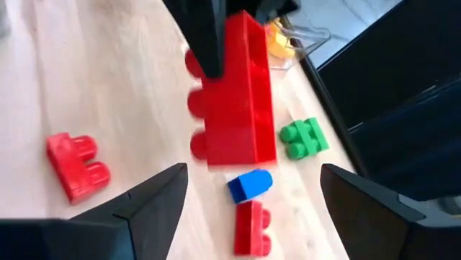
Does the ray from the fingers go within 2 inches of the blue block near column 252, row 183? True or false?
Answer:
false
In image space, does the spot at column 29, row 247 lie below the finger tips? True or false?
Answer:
true
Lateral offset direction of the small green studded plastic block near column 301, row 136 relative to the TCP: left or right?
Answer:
right
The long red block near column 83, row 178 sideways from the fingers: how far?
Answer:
left by 15.0 centimetres
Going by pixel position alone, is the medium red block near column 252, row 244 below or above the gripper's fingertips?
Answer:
below
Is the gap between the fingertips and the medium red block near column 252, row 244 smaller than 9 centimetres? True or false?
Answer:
false
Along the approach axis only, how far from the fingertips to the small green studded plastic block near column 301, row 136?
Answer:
27.5 centimetres
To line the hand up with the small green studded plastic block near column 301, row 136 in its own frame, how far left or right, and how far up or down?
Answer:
right by 10.6 centimetres and down by 9.3 centimetres
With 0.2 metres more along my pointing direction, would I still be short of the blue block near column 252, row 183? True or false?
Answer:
false
